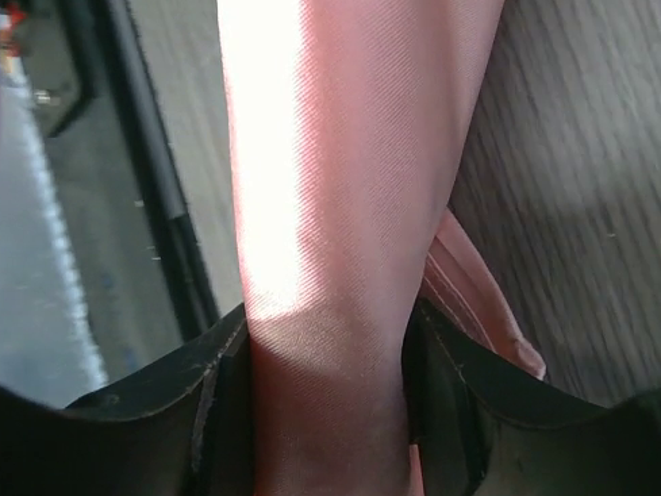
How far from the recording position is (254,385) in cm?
11.1

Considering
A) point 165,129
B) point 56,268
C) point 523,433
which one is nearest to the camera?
point 523,433

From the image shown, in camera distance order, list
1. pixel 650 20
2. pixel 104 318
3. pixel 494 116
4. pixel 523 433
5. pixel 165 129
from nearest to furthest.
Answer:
pixel 523 433 → pixel 650 20 → pixel 494 116 → pixel 165 129 → pixel 104 318

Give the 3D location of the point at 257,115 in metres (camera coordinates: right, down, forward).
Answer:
(-0.013, -0.024, 0.096)

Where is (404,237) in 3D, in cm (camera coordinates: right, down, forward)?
(1.5, -0.2, 10.3)

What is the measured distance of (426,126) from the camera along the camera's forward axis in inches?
3.99

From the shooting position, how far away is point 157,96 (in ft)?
0.79

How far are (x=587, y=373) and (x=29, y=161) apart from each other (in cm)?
36.6

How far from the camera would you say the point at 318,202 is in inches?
3.77

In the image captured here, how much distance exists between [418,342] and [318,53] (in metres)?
0.07

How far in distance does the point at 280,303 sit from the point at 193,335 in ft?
0.55

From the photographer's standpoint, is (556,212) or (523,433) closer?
(523,433)

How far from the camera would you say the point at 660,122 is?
0.10 meters

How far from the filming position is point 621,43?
0.10 m

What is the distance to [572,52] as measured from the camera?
4.24 inches

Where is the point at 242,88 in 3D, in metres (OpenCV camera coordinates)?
(-0.016, -0.029, 0.098)

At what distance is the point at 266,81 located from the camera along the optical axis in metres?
0.09

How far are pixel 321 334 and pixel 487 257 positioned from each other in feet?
0.17

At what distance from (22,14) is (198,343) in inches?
11.20

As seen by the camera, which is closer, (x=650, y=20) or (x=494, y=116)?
(x=650, y=20)

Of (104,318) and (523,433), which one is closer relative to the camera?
(523,433)

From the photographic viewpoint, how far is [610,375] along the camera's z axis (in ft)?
0.38

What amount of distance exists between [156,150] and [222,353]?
0.18 metres
